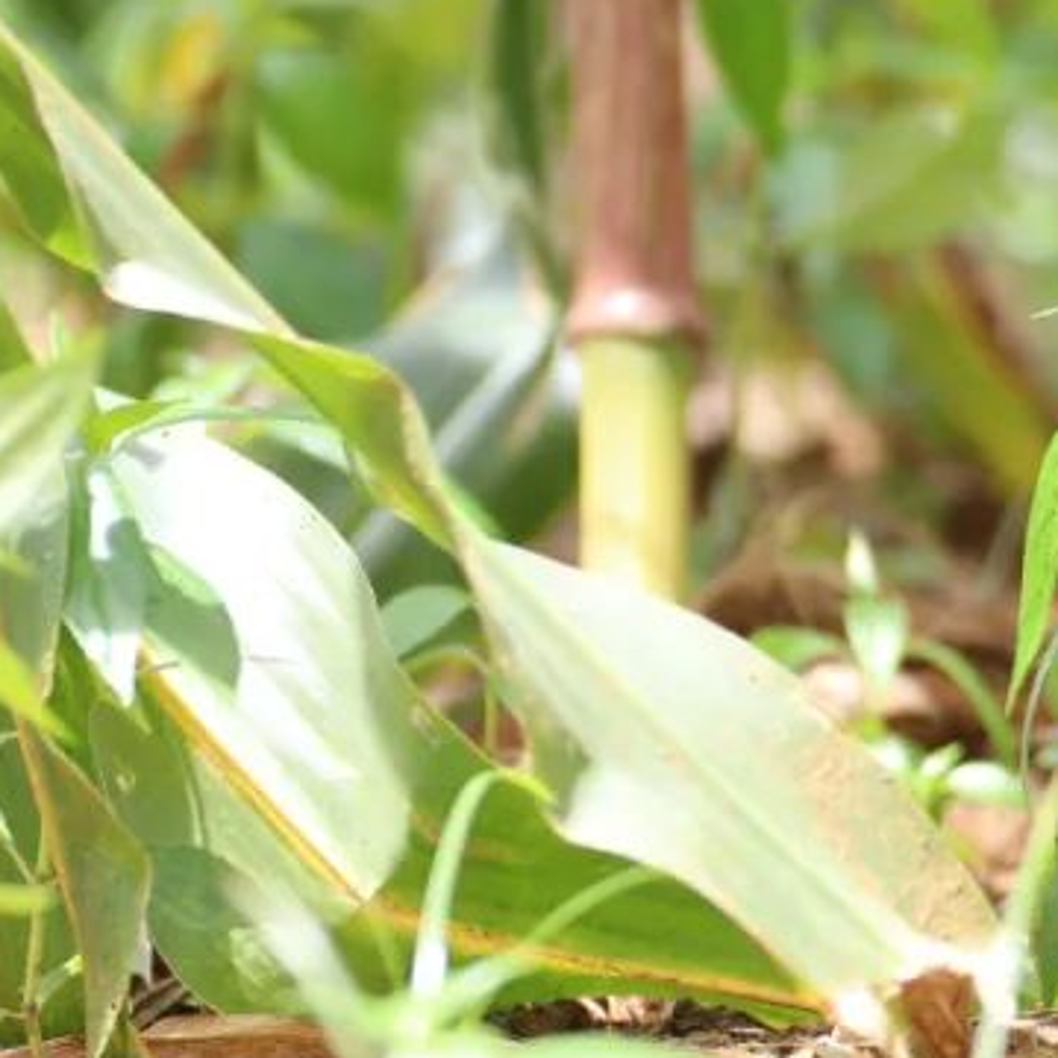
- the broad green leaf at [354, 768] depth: 911 millimeters
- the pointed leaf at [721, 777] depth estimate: 869 millimeters
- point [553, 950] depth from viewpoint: 910 millimeters
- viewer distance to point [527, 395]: 1227 millimeters
